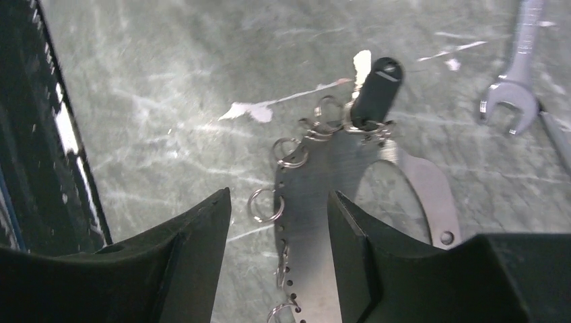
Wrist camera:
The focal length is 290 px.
Does the slim silver spanner @ column 510, row 90 lie left or right of the jaws?
Right
